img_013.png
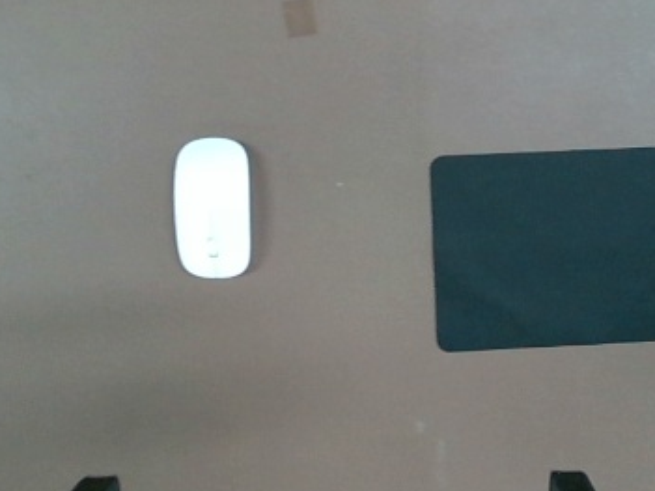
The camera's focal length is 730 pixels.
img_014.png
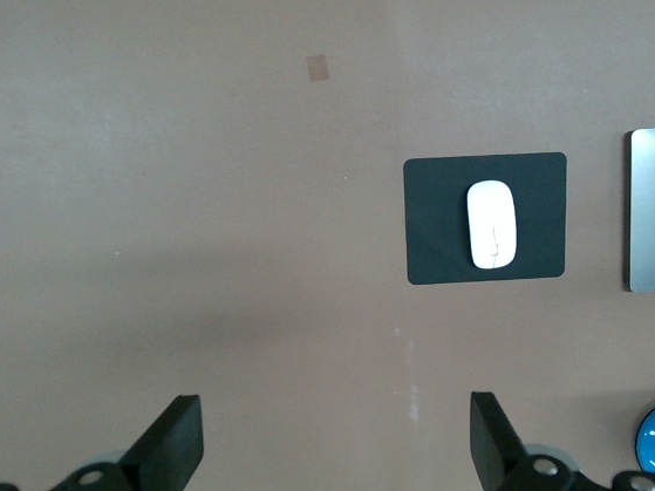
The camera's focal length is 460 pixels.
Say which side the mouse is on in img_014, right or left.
right
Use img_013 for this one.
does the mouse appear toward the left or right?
left
